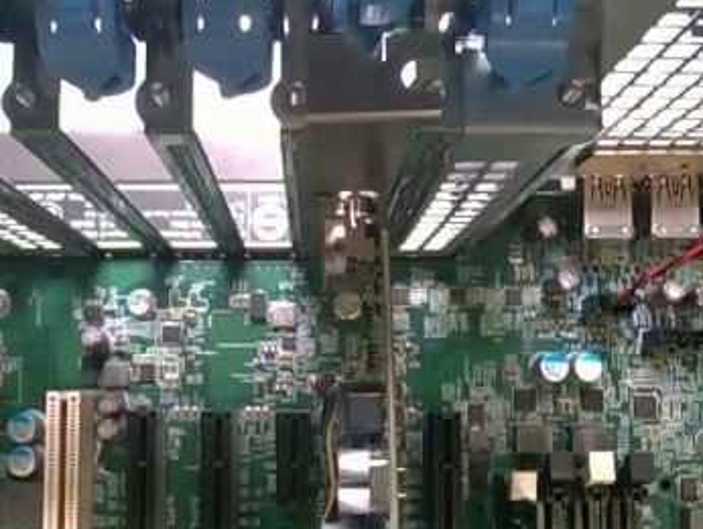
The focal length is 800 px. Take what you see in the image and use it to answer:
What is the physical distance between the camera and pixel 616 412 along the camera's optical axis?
22.5cm

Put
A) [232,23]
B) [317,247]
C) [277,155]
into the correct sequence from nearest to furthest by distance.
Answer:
[232,23]
[277,155]
[317,247]

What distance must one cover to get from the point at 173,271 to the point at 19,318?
46mm

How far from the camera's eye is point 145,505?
21.2cm

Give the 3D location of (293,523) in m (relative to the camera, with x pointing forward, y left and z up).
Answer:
(0.215, 0.016, -0.071)

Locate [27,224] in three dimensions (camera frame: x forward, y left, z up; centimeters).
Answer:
(18.3, 7.6, 0.9)

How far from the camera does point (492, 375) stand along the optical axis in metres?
0.224

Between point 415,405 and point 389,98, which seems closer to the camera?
point 389,98

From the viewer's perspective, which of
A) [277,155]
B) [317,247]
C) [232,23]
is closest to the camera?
[232,23]

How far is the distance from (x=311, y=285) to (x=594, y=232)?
0.252 feet

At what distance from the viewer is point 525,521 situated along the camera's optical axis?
21.4 centimetres

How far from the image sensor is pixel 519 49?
0.367 feet

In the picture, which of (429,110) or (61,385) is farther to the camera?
(61,385)

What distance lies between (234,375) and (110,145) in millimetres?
102

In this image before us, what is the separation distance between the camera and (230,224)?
0.624 feet

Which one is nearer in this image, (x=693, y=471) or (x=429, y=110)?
(x=429, y=110)

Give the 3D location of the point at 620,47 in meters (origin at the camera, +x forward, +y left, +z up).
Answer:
(0.139, -0.044, 0.036)

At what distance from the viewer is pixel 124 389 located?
0.714ft

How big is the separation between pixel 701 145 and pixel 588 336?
5.9 cm

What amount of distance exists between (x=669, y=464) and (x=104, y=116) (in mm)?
179

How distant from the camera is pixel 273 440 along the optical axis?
0.715ft

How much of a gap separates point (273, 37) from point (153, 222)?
0.291 ft

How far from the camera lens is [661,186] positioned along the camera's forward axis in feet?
0.714
